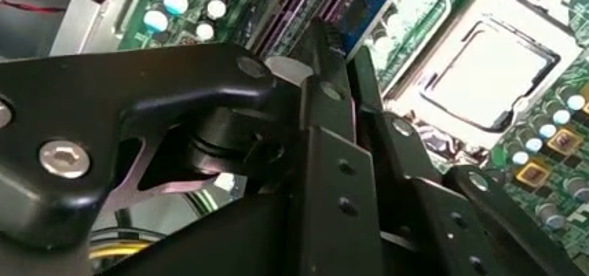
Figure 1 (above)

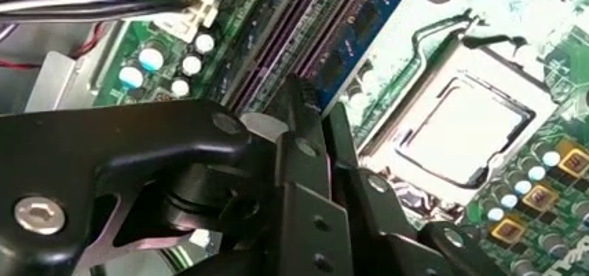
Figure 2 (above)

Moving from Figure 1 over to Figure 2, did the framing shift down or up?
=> Up.
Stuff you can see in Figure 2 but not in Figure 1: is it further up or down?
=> Up.
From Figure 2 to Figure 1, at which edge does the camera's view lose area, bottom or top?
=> Top.
